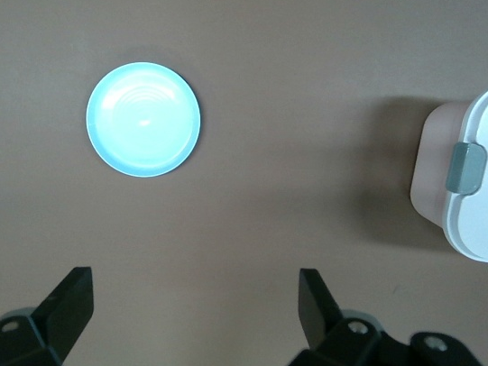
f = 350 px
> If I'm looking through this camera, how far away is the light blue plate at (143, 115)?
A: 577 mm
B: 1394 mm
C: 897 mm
A: 577 mm
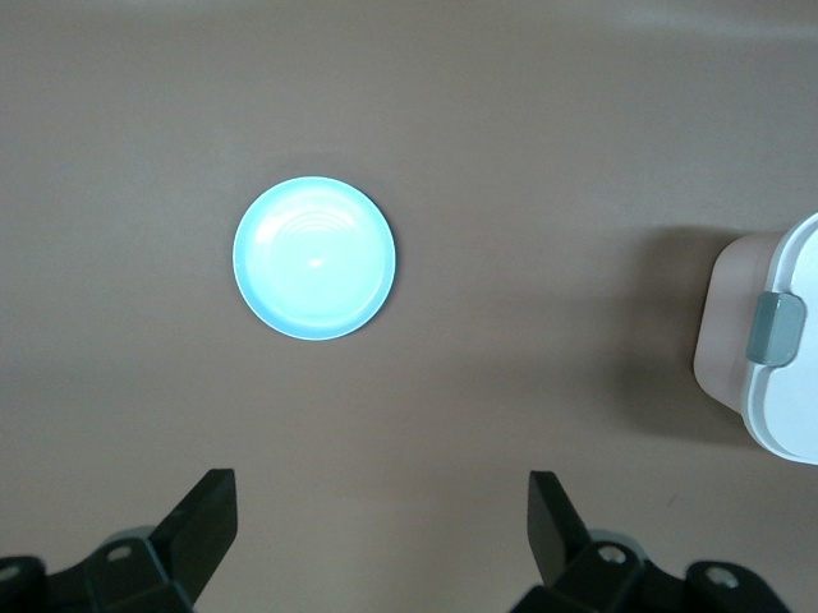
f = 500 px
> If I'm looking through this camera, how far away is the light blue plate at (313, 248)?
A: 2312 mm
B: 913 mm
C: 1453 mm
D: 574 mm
D: 574 mm
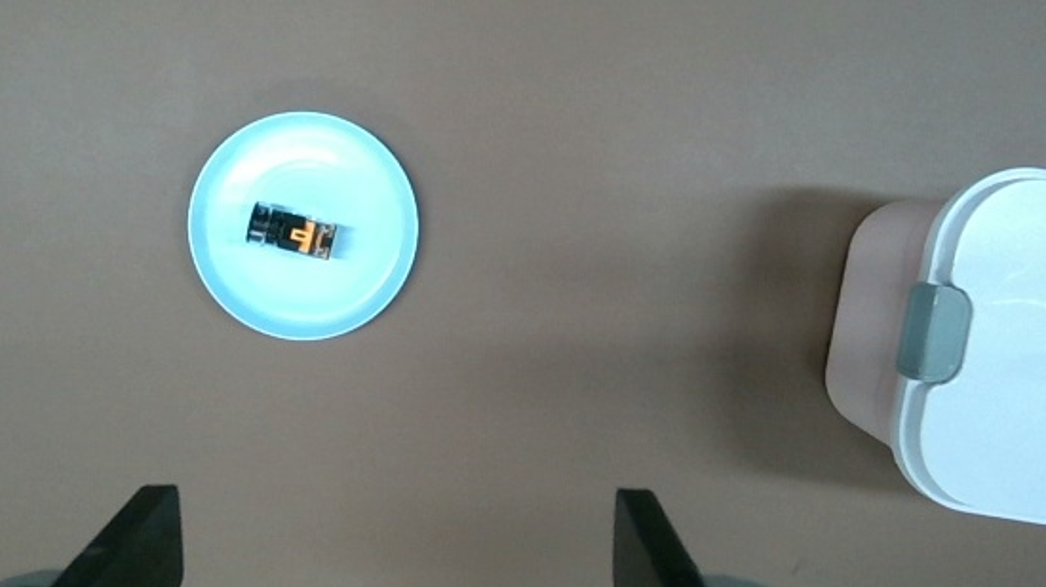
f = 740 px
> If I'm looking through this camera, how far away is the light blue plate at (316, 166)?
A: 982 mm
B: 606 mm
B: 606 mm
